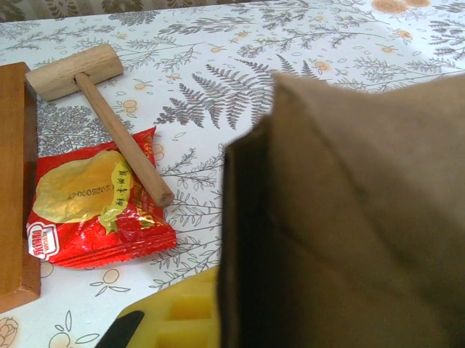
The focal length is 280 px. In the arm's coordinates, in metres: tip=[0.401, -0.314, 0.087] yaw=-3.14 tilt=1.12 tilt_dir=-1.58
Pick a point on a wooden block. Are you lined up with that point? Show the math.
Wooden block: pixel (19, 275)
Spot straight below the gripper: (236, 320)
Offset right in the image ≈ -0.109 m
Offset up in the image ≈ 0.017 m
Image right, in the arm's axes = (cos(yaw), sin(yaw)) = (cos(-3.14), sin(-3.14)) = (-1.000, -0.002)
Image up, in the arm's axes = (-sin(yaw), cos(yaw)) = (0.002, -1.000)
Move = offset right × image right + offset up × image up = -0.109 × (-1.000, -0.002) + 0.017 × (0.002, -1.000) = (0.109, -0.017) m
Target = tip + move = (0.401, -0.314) + (0.109, -0.017) = (0.510, -0.331) m
Distance to move = √(0.109² + (-0.017)²) = 0.110 m
Lined up (within 0.02 m)? 0.110 ≥ 0.02, so no
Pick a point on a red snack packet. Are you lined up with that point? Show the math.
Red snack packet: pixel (94, 217)
Spot straight below the gripper: (236, 320)
Offset right in the image ≈ -0.077 m
Offset up in the image ≈ 0.045 m
Image right, in the arm's axes = (cos(yaw), sin(yaw)) = (cos(-3.14), sin(-3.14)) = (-1.000, -0.002)
Image up, in the arm's axes = (-sin(yaw), cos(yaw)) = (0.002, -1.000)
Move = offset right × image right + offset up × image up = -0.077 × (-1.000, -0.002) + 0.045 × (0.002, -1.000) = (0.077, -0.045) m
Target = tip + move = (0.401, -0.314) + (0.077, -0.045) = (0.478, -0.359) m
Distance to move = √(0.077² + (-0.045)²) = 0.089 m
Lined up (within 0.02 m)? 0.089 ≥ 0.02, so no
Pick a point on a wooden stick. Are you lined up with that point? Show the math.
Wooden stick: pixel (152, 181)
Spot straight below the gripper: (236, 320)
Offset right in the image ≈ -0.049 m
Offset up in the image ≈ 0.069 m
Image right, in the arm's axes = (cos(yaw), sin(yaw)) = (cos(-3.14), sin(-3.14)) = (-1.000, -0.002)
Image up, in the arm's axes = (-sin(yaw), cos(yaw)) = (0.002, -1.000)
Move = offset right × image right + offset up × image up = -0.049 × (-1.000, -0.002) + 0.069 × (0.002, -1.000) = (0.049, -0.069) m
Target = tip + move = (0.401, -0.314) + (0.049, -0.069) = (0.450, -0.383) m
Distance to move = √(0.049² + (-0.069)²) = 0.085 m
Lined up (within 0.02 m)? 0.085 ≥ 0.02, so no
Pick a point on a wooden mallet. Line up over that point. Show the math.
Wooden mallet: pixel (76, 72)
Spot straight below the gripper: (236, 320)
Offset right in the image ≈ -0.133 m
Offset up in the image ≈ 0.181 m
Image right, in the arm's axes = (cos(yaw), sin(yaw)) = (cos(-3.14), sin(-3.14)) = (-1.000, -0.002)
Image up, in the arm's axes = (-sin(yaw), cos(yaw)) = (0.002, -1.000)
Move = offset right × image right + offset up × image up = -0.133 × (-1.000, -0.002) + 0.181 × (0.002, -1.000) = (0.133, -0.181) m
Target = tip + move = (0.401, -0.314) + (0.133, -0.181) = (0.534, -0.495) m
Distance to move = √(0.133² + (-0.181)²) = 0.225 m
Lined up already (within 0.02 m)? 0.225 ≥ 0.02, so no
